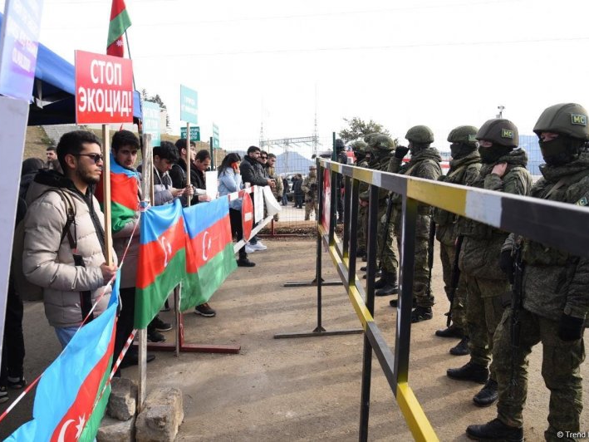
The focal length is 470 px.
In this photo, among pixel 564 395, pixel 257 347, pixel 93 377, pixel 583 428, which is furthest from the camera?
pixel 257 347

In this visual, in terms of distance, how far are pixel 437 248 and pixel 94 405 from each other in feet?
29.3

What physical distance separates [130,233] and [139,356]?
1.03m

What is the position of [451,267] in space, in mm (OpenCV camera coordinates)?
(1673, 491, 4998)

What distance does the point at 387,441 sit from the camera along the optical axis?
10.6ft

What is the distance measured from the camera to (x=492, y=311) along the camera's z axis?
3.62 m

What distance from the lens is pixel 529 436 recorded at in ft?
10.5

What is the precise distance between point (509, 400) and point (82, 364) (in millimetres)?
2569

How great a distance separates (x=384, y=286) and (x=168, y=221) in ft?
13.0

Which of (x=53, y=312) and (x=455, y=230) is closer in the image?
(x=53, y=312)

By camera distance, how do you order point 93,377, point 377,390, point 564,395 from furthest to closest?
point 377,390 → point 564,395 → point 93,377

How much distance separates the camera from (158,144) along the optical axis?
214 inches

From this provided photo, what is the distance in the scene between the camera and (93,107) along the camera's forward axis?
269 centimetres

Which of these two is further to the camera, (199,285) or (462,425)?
(199,285)

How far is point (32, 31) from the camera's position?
206 centimetres

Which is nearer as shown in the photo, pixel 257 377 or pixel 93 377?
pixel 93 377

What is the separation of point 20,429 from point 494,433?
2.79 meters

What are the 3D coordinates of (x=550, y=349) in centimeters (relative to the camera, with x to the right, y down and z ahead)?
(149, 75, 271)

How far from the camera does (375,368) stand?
4330 millimetres

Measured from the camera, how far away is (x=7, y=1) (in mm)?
1777

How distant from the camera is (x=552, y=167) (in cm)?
280

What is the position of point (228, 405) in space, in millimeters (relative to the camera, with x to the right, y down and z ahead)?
(-520, 1466, 3769)

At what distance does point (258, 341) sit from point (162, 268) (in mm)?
1766
